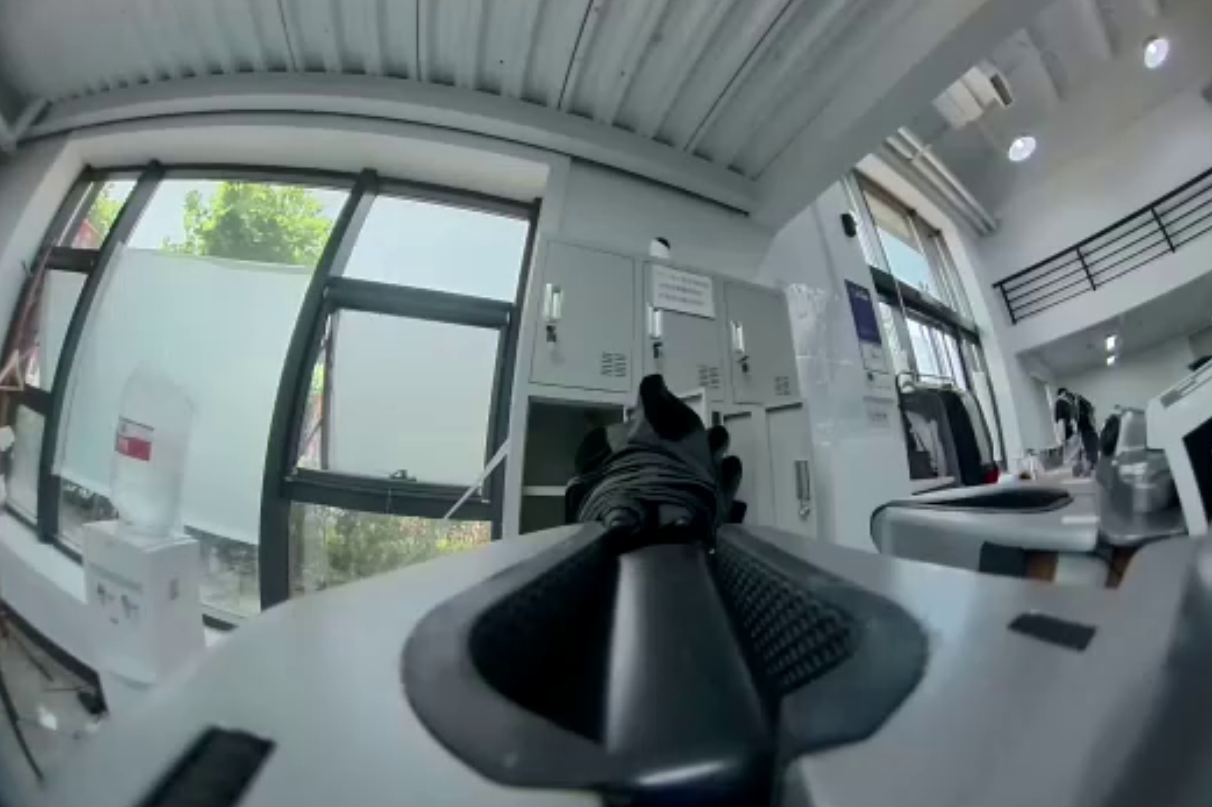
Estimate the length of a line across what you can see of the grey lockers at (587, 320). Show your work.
Physical size ≈ 25.7 cm
Edge pixels: (541, 316), (639, 325)
Size in the image = √((639 − 541)² + (325 − 316)²) = 98 px
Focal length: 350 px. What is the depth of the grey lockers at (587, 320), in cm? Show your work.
Depth = focal length × physical size / size in the image = 350 × 25.7 / 98 = 91.8 cm
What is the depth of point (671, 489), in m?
0.116
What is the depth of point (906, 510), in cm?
13.9
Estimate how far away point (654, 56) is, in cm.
128.2
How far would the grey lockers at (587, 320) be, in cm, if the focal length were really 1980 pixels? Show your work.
Depth = focal length × physical size / size in the image = 1980 × 25.7 / 98 = 519.2 cm
